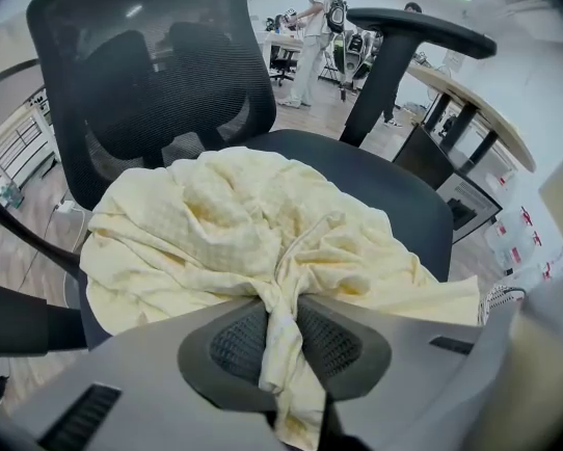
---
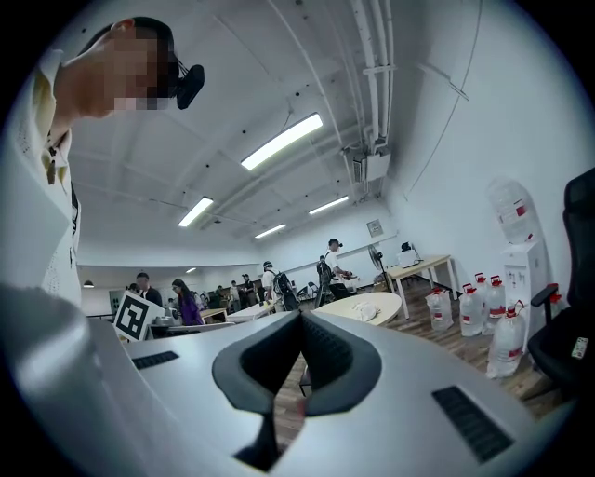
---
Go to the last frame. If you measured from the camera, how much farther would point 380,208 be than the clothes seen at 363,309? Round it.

Around 4.5 m deeper.

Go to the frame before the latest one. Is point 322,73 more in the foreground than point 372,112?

No

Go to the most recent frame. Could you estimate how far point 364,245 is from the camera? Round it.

It's 5.6 m away.

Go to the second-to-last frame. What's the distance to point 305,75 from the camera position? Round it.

I'd say 1.4 m.

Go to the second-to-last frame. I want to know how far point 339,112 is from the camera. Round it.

I'd estimate 2.0 m.

